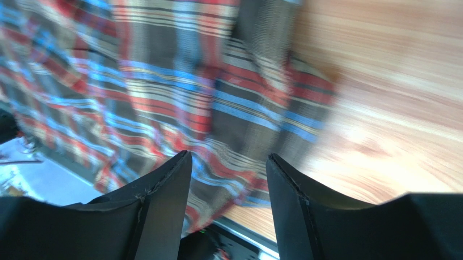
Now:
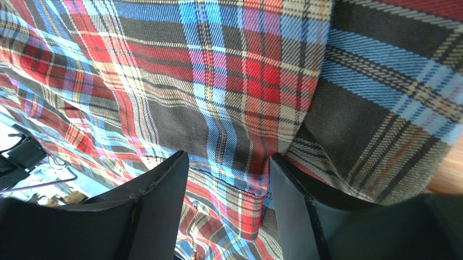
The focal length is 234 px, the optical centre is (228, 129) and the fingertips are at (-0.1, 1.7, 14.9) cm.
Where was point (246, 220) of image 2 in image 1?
[200, 119]
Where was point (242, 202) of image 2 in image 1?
[199, 103]
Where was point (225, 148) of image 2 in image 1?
[188, 56]
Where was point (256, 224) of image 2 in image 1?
[209, 124]
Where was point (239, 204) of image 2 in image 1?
[195, 105]
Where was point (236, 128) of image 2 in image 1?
[196, 40]
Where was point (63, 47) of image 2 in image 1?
out of view
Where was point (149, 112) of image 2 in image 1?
[144, 34]
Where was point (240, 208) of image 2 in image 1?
[196, 109]
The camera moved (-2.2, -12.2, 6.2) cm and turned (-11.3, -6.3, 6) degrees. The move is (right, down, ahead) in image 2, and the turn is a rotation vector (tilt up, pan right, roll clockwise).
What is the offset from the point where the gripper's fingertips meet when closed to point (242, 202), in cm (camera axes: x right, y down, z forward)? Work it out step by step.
In image 1: (199, 103)
Lens distortion: small
Corrected for the turn = (199, 103) rotated by (11.3, 6.3, -6) degrees = (219, 57)
Disparity in y = 57 - 202 = -145 px
Pixels from centre = 57 - 129 = -72 px
Depth = (focal length × move down - pixels from centre × move ahead) / disparity = (234 × (-12.2) - (-72) × 6.2) / (-145) = (-2854.8 - (-446.4)) / (-145) = -2408.4 / (-145) = 16.6 cm
Right of the camera = (x - centre x) × depth / focal length = (242 - 228) × 16.6 / 234 = 1.0 cm
Down from the camera = (y - centre y) × depth / focal length = (202 - 129) × 16.6 / 234 = 5.2 cm
Offset = (right, down, depth) - fingertips = (1.0, 5.2, 16.6) - (-0.1, 1.7, 14.9) = (1.1, 3.5, 1.7) cm
Would closing now pinch that exact spot? no
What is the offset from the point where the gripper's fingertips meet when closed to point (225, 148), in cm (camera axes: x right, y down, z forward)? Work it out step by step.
In image 1: (188, 56)
Lens distortion: small
Corrected for the turn = (188, 56) rotated by (11.3, 6.3, -6) degrees = (201, 7)
Disparity in y = 7 - 148 = -141 px
Pixels from centre = 7 - 129 = -122 px
Depth = (focal length × move down - pixels from centre × move ahead) / disparity = (234 × (-12.2) - (-122) × 6.2) / (-141) = (-2854.8 - (-756.4)) / (-141) = -2098.4 / (-141) = 14.9 cm
Right of the camera = (x - centre x) × depth / focal length = (225 - 228) × 14.9 / 234 = -0.2 cm
Down from the camera = (y - centre y) × depth / focal length = (148 - 129) × 14.9 / 234 = 1.2 cm
Offset = (right, down, depth) - fingertips = (-0.2, 1.2, 14.9) - (-0.1, 1.7, 14.9) = (-0.1, -0.5, 0.0) cm
Would closing now pinch that exact spot? yes
